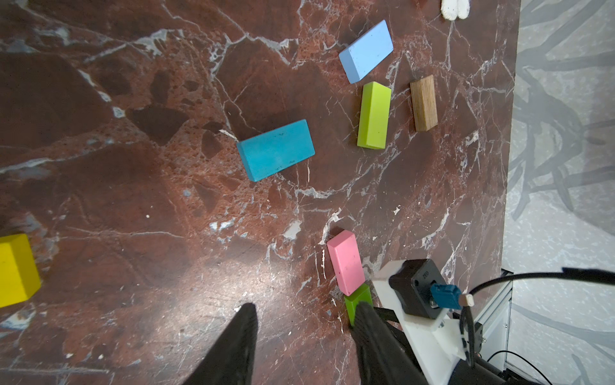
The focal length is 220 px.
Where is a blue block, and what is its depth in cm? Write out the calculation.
Position in the image: (280, 147)
Edges: (243, 163), (311, 139)
Size in pixels = sqrt((311 - 243)^2 + (163 - 139)^2) = 72 px
Real size ≈ 6.1 cm
Distance = focal length * real size / size in pixels = 220 * 6.1 / 72 = 18.6 cm
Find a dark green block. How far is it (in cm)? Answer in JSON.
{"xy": [357, 295], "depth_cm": 24.2}
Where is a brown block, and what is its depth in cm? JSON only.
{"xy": [421, 89], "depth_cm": 26.5}
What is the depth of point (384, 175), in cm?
26.7
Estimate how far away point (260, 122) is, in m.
0.18
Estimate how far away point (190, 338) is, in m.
0.17
